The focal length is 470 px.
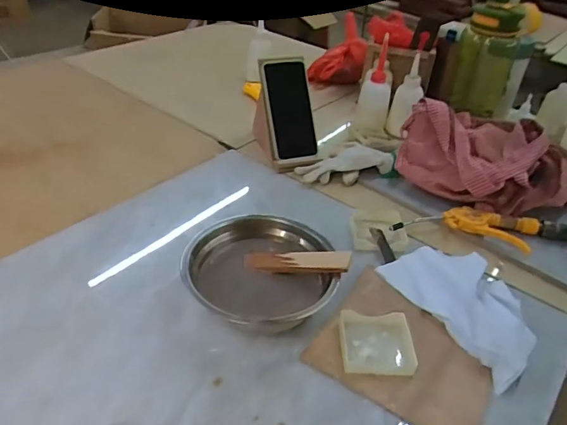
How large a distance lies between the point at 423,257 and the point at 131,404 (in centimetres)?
38.8

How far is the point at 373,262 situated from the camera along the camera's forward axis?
631 millimetres

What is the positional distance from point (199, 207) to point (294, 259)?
23.1cm

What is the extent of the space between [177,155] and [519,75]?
701 mm

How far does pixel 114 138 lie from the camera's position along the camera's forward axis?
83.0cm

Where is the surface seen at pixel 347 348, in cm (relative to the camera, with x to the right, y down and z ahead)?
(7.0, 14.9, 51.2)

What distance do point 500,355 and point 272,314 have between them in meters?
0.245

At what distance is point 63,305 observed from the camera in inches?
21.44

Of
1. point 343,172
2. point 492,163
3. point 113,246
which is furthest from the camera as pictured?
point 343,172

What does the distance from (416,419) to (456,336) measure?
116 mm

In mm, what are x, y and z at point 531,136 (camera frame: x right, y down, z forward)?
(412, -126, 774)

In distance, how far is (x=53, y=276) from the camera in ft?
1.902

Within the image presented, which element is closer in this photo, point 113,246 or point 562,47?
point 113,246

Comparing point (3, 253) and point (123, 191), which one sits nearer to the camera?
point (3, 253)

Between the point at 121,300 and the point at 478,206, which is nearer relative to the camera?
the point at 121,300

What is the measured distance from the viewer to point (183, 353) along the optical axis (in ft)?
1.627

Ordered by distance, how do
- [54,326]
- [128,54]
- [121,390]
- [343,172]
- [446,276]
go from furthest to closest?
[128,54] > [343,172] > [446,276] > [54,326] > [121,390]

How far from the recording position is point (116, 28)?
80.23 inches

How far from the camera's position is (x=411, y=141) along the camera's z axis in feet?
2.606

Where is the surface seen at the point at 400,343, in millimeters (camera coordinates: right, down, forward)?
(128, 143, 510)

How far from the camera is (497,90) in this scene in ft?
2.912

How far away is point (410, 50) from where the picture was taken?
0.976m

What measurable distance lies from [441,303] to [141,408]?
1.138ft
